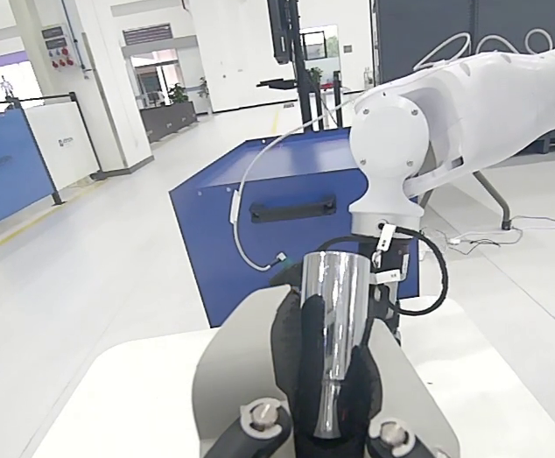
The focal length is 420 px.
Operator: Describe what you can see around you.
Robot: You are in a bright indoor space with a pale, shiny floor and white walls. A shiny metal cylinder is between your gripper's fingers, with a white robot arm and a blue cabinet beyond it. Further back there are pillars, windows and some green plants.
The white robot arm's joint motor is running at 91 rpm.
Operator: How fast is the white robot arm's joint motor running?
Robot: 91 rpm
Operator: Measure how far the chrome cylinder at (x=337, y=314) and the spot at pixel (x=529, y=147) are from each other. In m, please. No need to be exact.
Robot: 5.0
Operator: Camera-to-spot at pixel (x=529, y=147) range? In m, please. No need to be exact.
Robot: 4.3
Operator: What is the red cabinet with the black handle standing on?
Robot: The cabinet with the black handle is blue, not red, and it stands on a pale floor.
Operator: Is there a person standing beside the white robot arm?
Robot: No, nobody is standing beside the white robot arm.
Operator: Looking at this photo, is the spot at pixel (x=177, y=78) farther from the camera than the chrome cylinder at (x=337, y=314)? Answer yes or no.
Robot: Yes.
